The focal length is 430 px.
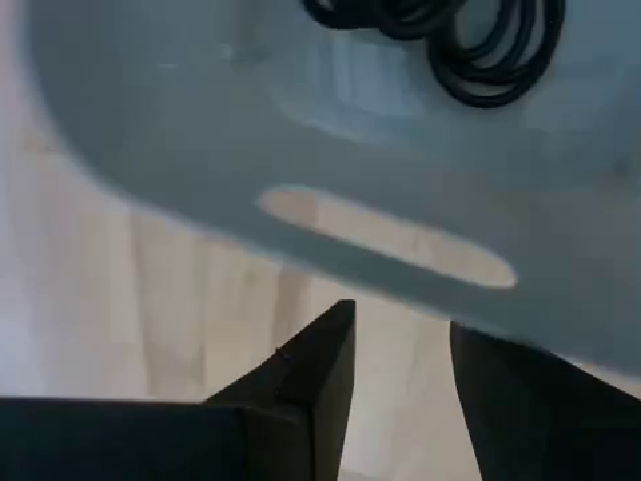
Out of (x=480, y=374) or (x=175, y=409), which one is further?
(x=480, y=374)

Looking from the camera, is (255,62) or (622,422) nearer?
(622,422)

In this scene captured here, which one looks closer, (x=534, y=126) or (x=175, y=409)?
(x=175, y=409)

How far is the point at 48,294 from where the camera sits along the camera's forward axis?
0.22 metres

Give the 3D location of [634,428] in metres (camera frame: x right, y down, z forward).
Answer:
(0.031, 0.019, 0.040)

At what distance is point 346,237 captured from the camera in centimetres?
16.4

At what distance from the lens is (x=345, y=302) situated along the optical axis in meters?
0.10

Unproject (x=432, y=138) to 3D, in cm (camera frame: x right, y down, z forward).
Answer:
(3.7, -3.4, 14.2)

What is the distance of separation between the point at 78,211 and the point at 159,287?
0.05 metres

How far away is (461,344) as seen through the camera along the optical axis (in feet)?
0.30

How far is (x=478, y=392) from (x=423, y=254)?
3.19 inches

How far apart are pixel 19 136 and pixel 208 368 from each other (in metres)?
0.13

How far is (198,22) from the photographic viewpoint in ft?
0.49

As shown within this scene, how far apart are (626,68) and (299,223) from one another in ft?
0.39

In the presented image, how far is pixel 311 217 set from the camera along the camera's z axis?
0.17 meters

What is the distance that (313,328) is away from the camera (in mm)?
88

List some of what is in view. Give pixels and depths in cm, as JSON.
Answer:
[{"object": "tray", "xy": [466, 39], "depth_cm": 12.8}]

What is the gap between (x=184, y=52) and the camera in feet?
0.49
